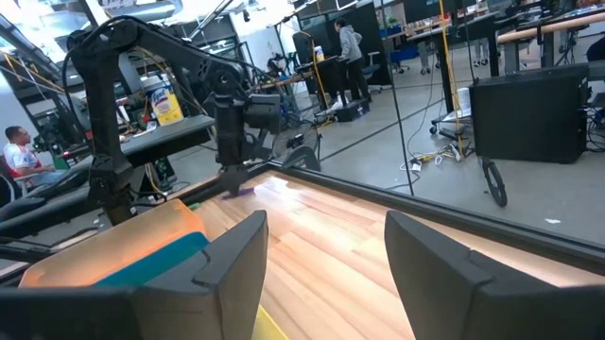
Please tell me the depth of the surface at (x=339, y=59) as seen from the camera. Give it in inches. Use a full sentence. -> Measured from the camera, the surface at (x=339, y=59) is 164.6 inches away.
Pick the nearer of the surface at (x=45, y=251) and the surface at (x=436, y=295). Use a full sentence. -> Of the surface at (x=45, y=251) and the surface at (x=436, y=295), the lower depth value goes to the surface at (x=436, y=295).
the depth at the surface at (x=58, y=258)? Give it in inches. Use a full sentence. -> The camera sees the surface at (x=58, y=258) at a depth of 19.8 inches.
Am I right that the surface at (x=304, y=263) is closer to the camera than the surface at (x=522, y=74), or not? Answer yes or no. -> Yes
